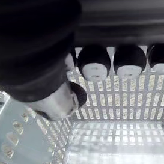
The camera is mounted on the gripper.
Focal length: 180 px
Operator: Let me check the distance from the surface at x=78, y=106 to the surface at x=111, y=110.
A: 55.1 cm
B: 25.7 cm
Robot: B: 25.7 cm
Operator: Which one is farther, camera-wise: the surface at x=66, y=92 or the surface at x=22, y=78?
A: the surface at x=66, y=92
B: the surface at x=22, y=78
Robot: A: the surface at x=66, y=92
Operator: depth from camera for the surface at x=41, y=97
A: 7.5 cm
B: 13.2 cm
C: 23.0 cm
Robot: A: 7.5 cm
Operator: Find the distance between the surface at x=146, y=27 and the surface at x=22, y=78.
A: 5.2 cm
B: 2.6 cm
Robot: A: 5.2 cm
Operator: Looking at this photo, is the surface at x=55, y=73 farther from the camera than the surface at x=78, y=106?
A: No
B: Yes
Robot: A: No
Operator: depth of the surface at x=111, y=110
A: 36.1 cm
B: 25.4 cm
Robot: A: 36.1 cm
